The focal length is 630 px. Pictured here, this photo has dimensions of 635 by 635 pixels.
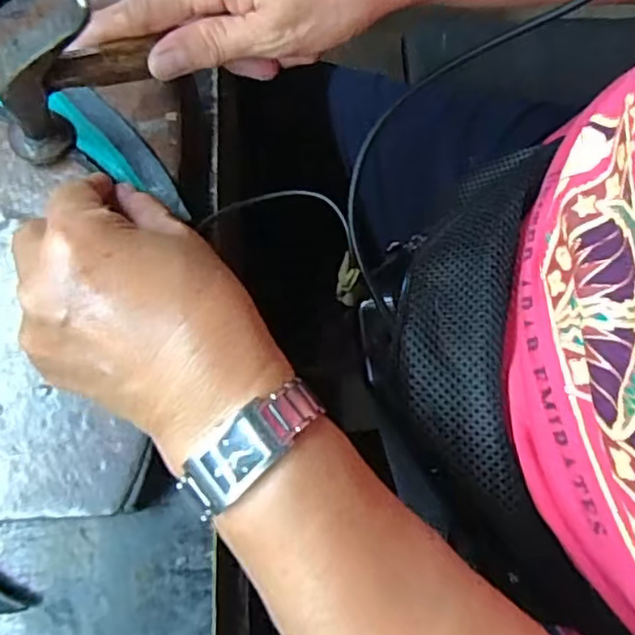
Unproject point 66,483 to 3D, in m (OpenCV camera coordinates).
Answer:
(-0.101, 0.062, 0.292)

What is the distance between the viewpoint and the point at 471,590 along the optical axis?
250 millimetres

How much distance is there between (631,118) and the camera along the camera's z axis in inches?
8.47

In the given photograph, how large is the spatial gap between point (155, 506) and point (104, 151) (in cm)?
16.9

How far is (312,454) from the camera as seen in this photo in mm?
240

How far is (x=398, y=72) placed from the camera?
0.49 meters

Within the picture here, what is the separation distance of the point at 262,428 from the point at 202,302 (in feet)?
0.16

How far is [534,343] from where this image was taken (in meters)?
0.28

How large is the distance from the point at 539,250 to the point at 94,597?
0.24 m

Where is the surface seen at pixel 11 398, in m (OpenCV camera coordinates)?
(-0.131, 0.029, 0.300)

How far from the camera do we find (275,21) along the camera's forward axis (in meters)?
0.26

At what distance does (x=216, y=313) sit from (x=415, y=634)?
12.4 centimetres

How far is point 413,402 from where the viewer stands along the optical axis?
1.112ft

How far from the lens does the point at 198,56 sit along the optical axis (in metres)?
0.28

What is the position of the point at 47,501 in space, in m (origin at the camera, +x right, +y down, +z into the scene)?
(-0.108, 0.068, 0.291)

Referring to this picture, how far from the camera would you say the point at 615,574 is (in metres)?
0.27
